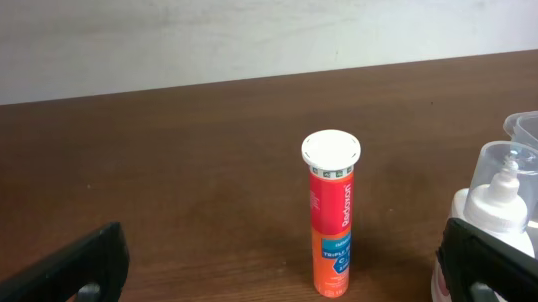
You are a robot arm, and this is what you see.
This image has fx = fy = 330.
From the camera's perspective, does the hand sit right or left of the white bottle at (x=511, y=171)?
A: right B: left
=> B
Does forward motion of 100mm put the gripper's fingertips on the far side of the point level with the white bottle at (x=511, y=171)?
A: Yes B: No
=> A
